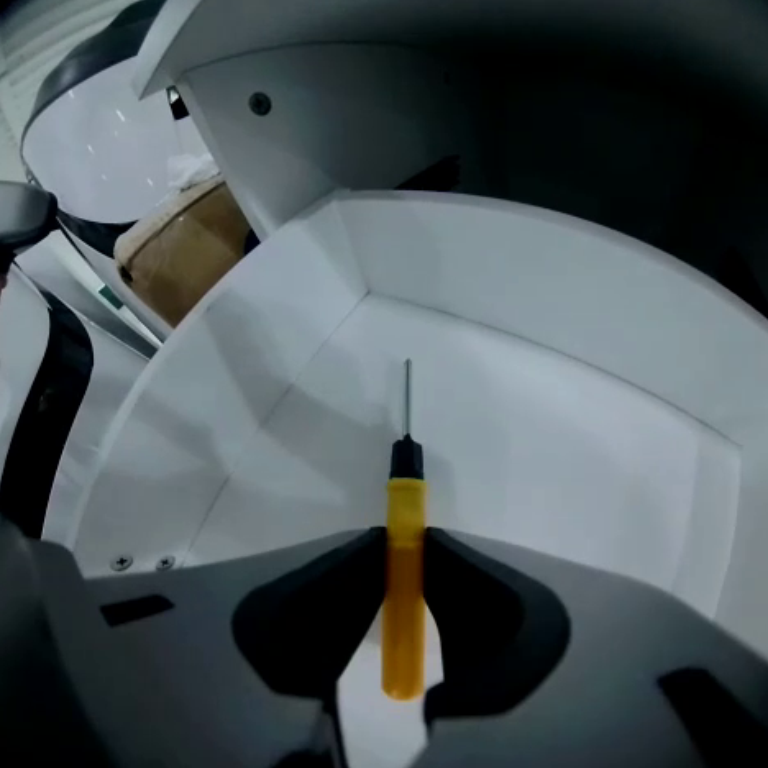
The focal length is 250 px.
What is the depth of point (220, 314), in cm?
10.5
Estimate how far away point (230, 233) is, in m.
0.173
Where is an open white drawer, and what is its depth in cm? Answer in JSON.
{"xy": [614, 432], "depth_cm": 12.3}
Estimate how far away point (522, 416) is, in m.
0.137
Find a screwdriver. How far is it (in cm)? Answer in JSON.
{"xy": [401, 580], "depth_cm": 9.7}
